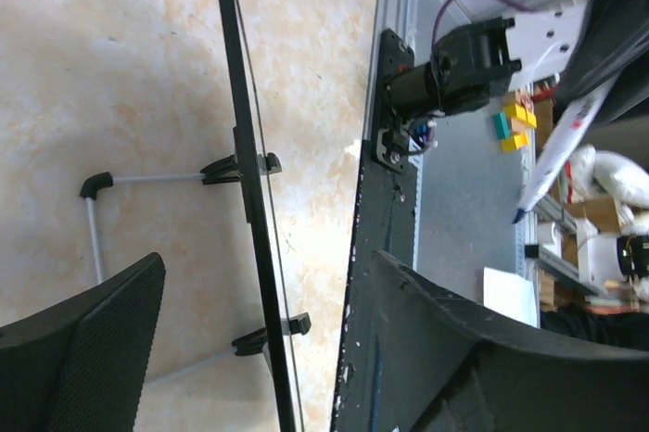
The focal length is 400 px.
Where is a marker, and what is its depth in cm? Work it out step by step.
Location: (579, 114)
Opposite edges: (515, 222), (594, 89)
Size in pixels = sqrt((594 - 515)^2 + (222 - 89)^2) = 155 px
Actual size ≈ 6.2 cm
Depth = focal length * actual size / size in pixels = 400 * 6.2 / 155 = 16.0 cm
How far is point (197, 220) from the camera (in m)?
0.333
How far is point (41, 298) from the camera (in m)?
0.253
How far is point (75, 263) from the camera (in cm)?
26.9
